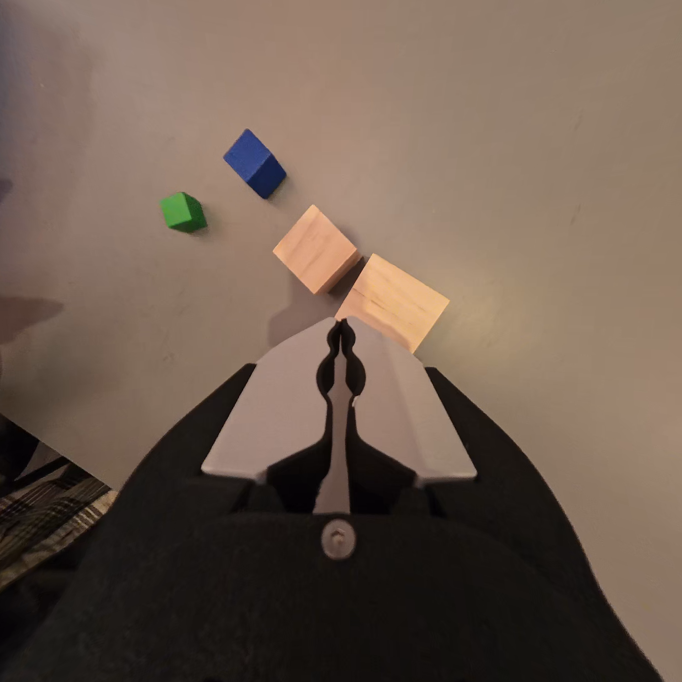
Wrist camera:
Quick one: depth of the point at [372, 163]?
0.199 m
What's the distance from my viewpoint to the point at [461, 113]?
0.184 m
Hey, which is nearer the camera, the point at [74, 433] or the point at [97, 202]?
The point at [97, 202]
